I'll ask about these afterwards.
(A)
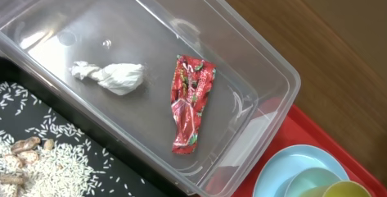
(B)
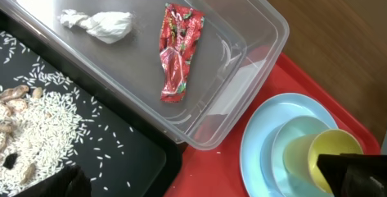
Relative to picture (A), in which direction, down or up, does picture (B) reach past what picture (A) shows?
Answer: down
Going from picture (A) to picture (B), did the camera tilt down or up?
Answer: down
